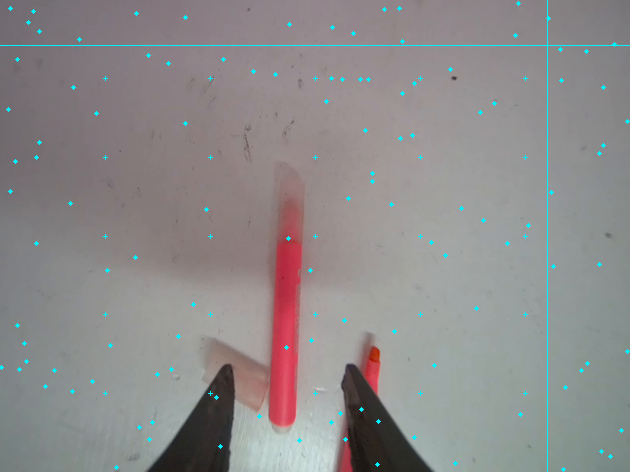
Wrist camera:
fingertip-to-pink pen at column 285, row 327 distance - 5.5 centimeters
